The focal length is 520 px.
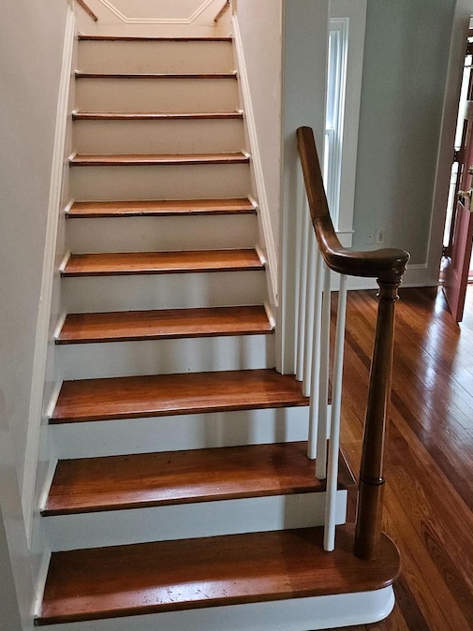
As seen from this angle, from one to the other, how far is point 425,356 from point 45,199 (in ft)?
7.56

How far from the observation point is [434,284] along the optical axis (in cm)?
422

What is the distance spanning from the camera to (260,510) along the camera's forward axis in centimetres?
168

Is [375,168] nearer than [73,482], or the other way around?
[73,482]

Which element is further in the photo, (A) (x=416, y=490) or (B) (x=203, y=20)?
(B) (x=203, y=20)

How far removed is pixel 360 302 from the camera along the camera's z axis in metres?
3.90

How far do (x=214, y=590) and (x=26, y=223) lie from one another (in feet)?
3.99

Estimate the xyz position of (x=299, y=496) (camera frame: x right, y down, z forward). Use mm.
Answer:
(196, 564, 1672)

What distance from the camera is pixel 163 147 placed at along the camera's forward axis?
8.17 ft

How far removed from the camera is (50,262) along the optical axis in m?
1.84

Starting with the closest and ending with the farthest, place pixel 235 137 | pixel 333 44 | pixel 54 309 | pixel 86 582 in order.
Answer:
pixel 86 582 → pixel 54 309 → pixel 235 137 → pixel 333 44

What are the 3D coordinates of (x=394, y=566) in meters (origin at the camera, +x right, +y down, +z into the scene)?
(0.47, 0.74, 1.60)

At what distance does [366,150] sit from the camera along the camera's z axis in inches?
148

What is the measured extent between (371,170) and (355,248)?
585mm

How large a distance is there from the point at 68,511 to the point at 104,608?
0.92ft

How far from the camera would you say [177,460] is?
1.81 m

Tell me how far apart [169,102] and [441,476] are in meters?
2.15

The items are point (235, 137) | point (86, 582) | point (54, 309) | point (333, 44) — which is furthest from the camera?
point (333, 44)

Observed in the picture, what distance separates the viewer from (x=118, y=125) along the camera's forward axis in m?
2.46

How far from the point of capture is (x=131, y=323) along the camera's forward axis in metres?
2.00

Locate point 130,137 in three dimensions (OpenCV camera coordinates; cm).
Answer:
(-51, -86, 247)

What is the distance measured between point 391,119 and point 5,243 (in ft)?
10.4

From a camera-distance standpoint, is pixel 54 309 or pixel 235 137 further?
pixel 235 137
